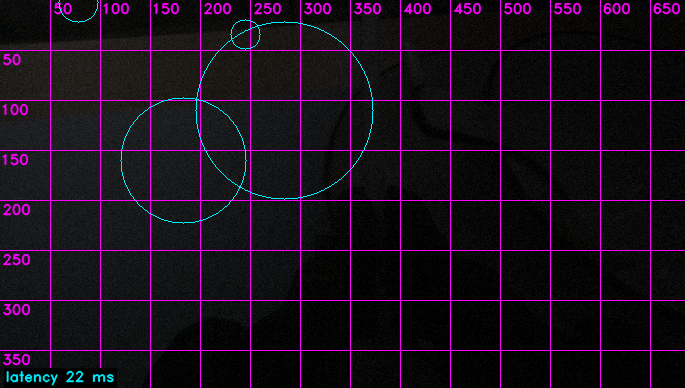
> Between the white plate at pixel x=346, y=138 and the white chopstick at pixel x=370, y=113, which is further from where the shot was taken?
white plate
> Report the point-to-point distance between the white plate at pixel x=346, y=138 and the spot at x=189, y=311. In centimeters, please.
9.8
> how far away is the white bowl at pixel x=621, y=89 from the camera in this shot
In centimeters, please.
14.2
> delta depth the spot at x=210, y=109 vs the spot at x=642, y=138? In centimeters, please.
5.1
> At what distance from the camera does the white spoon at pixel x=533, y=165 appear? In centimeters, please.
10.3
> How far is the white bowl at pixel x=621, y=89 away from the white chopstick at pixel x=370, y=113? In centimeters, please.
11.4
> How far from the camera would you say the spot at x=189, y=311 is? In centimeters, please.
13.7
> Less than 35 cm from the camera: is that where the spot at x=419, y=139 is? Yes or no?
yes
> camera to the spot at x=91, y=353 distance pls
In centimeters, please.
12.5
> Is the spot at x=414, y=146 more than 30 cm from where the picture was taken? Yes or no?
no
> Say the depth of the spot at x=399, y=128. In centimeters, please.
18.6
